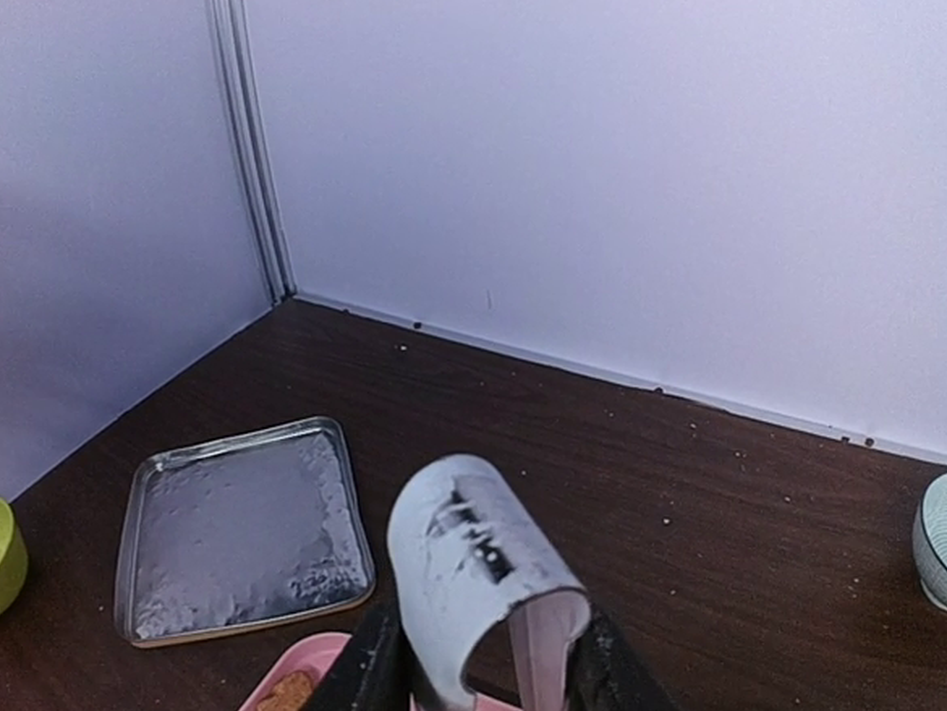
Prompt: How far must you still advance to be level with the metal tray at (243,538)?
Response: Around 19.6 cm.

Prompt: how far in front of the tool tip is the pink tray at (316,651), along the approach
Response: Around 11.3 cm.

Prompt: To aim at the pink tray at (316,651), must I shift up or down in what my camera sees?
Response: Down.

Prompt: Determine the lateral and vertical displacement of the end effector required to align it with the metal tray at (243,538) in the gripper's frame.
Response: 17.1 cm to the left; 18.7 cm down.

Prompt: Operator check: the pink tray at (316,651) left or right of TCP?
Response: Left.

